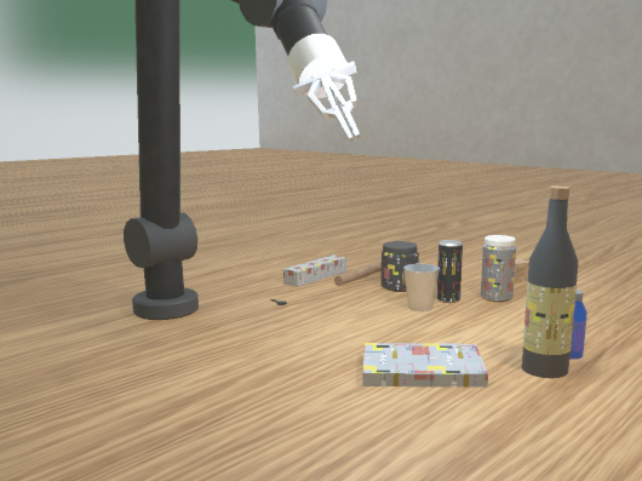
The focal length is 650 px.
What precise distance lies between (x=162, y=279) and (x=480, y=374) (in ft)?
2.246

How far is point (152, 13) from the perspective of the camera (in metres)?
1.210

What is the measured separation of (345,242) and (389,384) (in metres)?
1.107

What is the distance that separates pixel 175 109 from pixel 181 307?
386mm

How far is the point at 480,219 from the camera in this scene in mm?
2483

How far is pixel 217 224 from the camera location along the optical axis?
2.414 m

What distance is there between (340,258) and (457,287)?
376mm

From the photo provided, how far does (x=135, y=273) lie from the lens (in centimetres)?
171.9

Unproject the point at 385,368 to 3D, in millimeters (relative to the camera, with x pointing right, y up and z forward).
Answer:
(102, -201, 1001)

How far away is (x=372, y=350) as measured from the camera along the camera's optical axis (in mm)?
1079

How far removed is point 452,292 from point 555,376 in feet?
1.396

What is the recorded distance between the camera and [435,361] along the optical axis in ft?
3.363

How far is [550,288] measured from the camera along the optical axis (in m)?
0.974

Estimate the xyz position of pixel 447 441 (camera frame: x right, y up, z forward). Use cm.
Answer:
(16.3, -26.0, 81.5)

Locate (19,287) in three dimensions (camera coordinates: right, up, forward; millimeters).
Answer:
(-702, -114, 1595)

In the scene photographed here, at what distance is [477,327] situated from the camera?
1249 mm

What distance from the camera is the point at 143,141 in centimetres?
128.0
